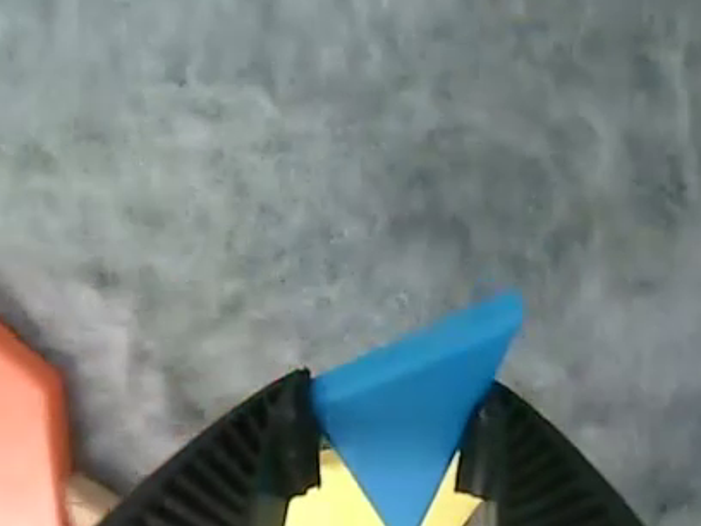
does the blue triangle at (x=420, y=385) sit closer to the lens than the point at (x=638, y=418) does
True or false?
true
How far back from the lens is the point at (x=296, y=220)? Tell me briefly.
154 mm.
Where along the depth axis is the point at (x=174, y=477), counting from the camera? Answer in a sentence.
I'd estimate 100 mm.
